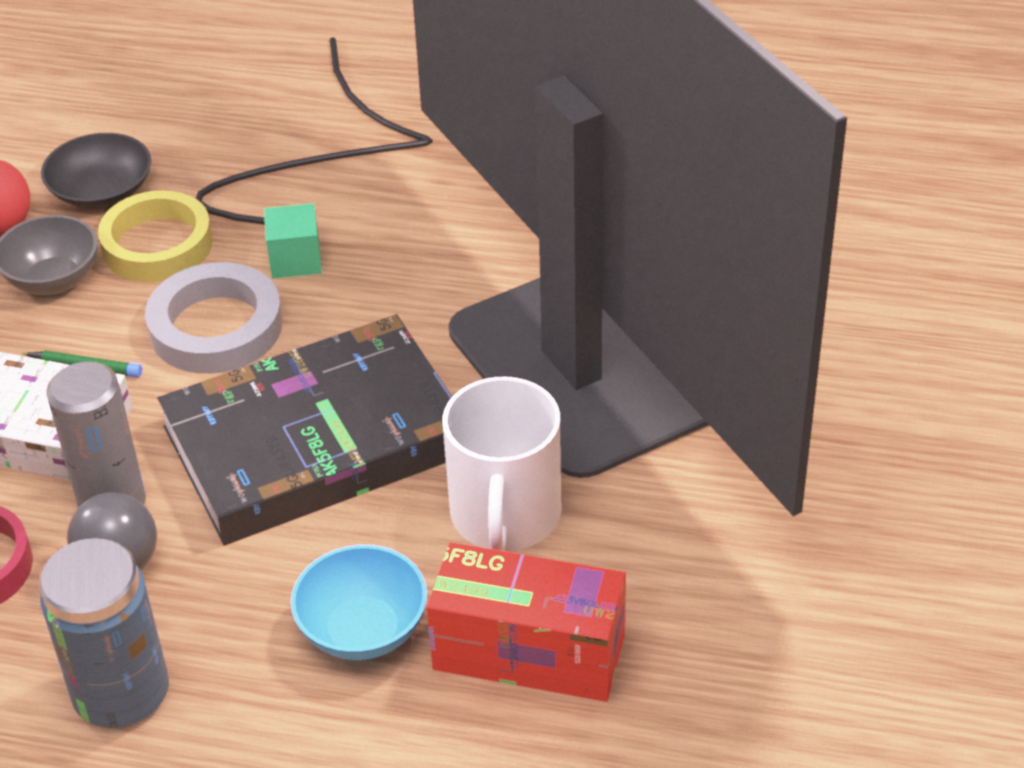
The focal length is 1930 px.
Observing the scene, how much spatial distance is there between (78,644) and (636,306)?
48.6 cm

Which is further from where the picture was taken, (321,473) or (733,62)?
(321,473)

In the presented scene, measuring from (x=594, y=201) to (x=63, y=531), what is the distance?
483mm

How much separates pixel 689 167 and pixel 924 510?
14.16 inches

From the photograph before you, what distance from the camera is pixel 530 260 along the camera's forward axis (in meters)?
1.708

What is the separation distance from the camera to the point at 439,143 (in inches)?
72.09

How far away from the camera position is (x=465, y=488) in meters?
1.435

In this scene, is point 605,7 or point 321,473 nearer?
point 605,7

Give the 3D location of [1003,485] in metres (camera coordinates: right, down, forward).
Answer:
(0.382, 0.079, 1.502)

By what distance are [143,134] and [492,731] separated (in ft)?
2.543

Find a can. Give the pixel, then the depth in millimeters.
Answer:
(94,432), 1422 millimeters

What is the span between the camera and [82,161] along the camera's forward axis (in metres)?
1.812

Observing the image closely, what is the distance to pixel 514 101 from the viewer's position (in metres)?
1.533

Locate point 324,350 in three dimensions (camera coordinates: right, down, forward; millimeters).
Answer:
(-154, -27, 1584)

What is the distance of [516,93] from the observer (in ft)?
4.997

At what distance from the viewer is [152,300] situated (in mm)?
1649

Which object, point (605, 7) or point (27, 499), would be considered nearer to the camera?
point (605, 7)

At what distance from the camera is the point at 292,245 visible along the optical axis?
1677mm

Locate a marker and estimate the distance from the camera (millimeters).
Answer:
[74, 358], 1619 millimeters
